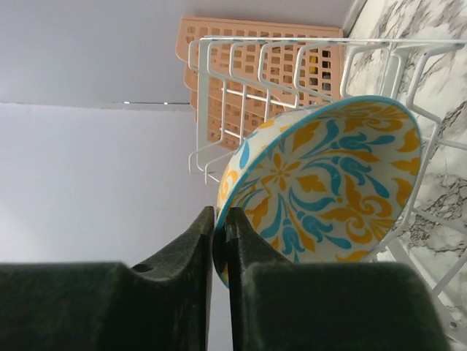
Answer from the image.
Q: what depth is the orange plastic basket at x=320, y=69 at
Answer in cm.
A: 45.8
